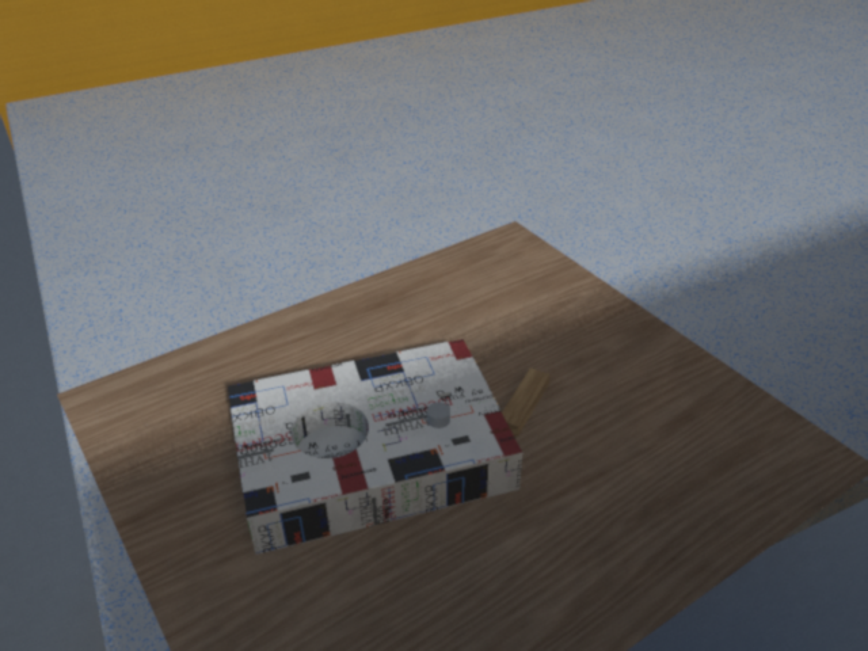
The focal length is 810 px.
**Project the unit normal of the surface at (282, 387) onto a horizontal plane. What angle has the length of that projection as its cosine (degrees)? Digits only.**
90

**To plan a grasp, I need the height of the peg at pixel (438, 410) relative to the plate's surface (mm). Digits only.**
9

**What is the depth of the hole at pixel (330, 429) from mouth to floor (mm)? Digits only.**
24

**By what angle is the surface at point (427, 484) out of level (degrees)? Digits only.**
90

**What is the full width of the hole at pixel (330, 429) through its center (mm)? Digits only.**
52

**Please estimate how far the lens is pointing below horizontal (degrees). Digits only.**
38

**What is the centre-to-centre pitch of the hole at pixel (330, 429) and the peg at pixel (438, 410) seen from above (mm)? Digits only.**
74

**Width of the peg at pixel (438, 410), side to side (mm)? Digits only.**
16

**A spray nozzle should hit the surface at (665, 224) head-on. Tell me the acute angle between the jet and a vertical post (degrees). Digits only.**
0

